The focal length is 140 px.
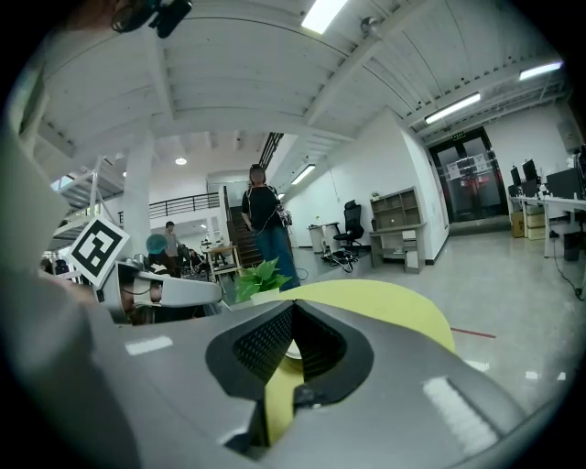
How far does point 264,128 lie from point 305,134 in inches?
29.69

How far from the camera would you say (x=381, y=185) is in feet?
7.39

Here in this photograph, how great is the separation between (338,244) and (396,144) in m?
2.34

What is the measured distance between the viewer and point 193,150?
5.13 meters

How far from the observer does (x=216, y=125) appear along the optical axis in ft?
4.83

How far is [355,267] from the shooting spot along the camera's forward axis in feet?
7.02

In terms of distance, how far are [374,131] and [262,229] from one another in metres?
2.71

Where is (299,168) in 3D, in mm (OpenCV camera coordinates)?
(140, -1910, 3916)

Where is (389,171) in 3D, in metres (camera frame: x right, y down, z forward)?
(1.669, -1.063, 2.051)

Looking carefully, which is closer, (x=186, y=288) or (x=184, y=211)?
(x=186, y=288)

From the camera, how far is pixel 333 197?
134.39 inches

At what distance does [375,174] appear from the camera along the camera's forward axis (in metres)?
2.30

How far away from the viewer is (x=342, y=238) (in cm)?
272.9

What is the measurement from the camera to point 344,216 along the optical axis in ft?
10.02

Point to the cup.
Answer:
(293,351)

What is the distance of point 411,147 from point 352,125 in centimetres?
121.0

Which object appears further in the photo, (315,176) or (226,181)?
(226,181)
